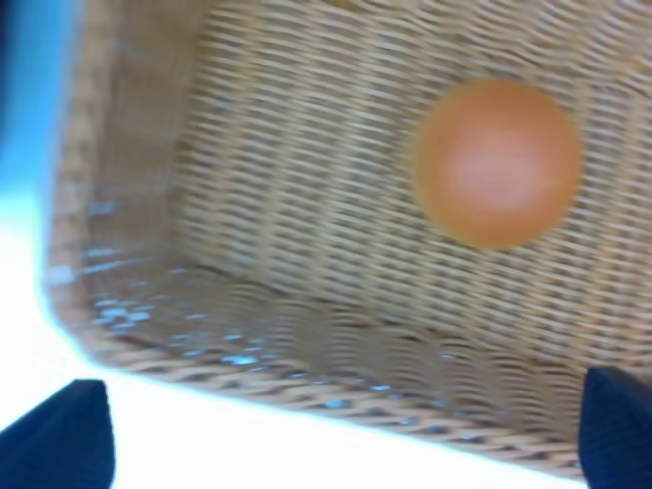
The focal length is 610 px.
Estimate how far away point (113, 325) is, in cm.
21.7
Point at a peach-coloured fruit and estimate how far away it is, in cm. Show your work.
Location: (496, 163)
Opposite edges: (450, 234), (545, 94)
Span in the image = √((545 − 450)² + (234 − 94)²) = 169 px
True span ≈ 6.5 cm
Distance from the camera = focal length × true span ÷ span in the image = 610 × 6.5 ÷ 169 = 23.5 cm
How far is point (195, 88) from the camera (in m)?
0.26
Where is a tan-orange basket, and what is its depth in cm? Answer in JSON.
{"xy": [265, 234], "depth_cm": 27.1}
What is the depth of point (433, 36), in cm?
26.4
